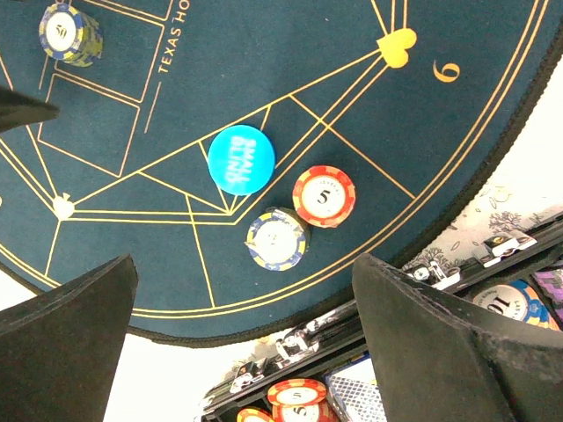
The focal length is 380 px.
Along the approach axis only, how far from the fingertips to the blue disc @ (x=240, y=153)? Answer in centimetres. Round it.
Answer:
About 13 centimetres.
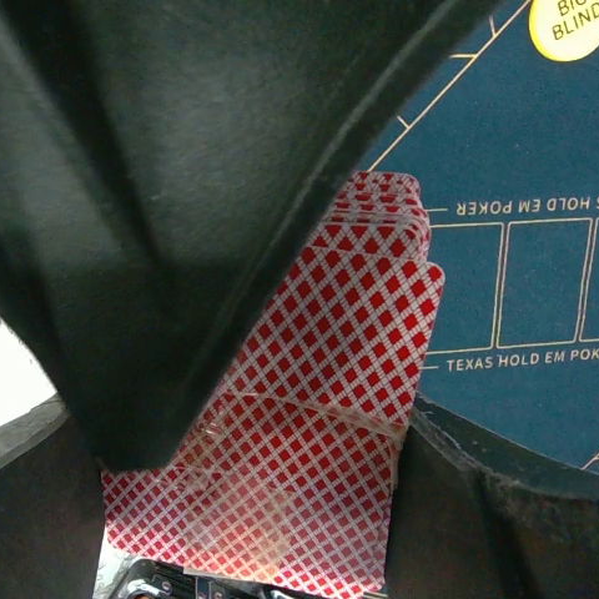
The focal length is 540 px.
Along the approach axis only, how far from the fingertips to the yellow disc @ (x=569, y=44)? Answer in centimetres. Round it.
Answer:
About 25 centimetres.
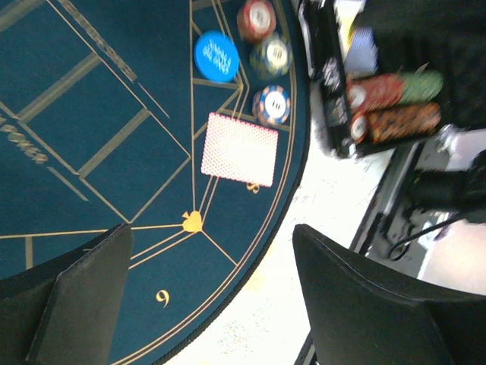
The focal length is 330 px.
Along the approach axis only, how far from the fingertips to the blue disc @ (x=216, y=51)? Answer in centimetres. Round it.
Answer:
About 24 centimetres.
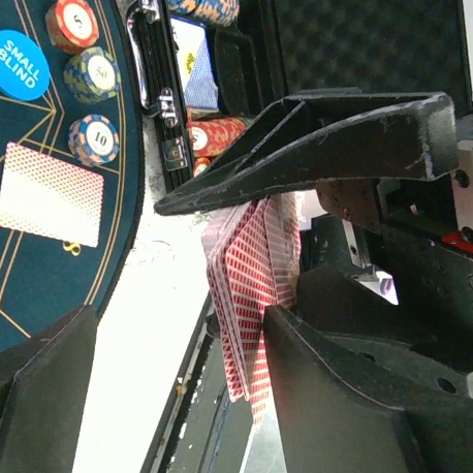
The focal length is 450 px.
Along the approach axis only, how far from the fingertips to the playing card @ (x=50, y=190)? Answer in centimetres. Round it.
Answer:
About 18 centimetres.
